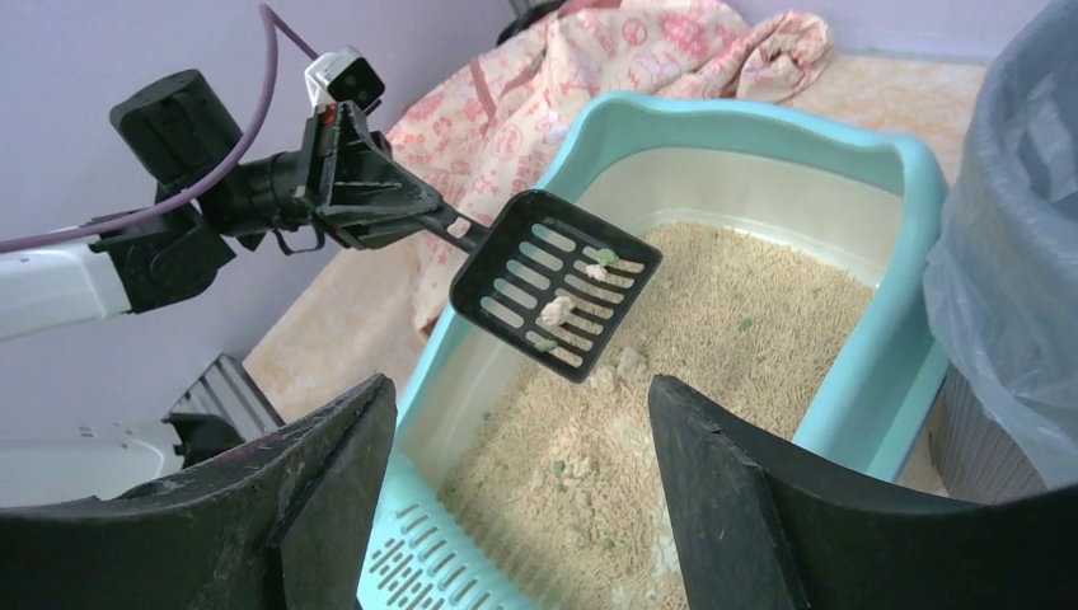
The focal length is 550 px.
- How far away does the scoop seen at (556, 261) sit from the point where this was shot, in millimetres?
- ~364mm.
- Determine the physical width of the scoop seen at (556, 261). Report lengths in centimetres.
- ~10.3cm.
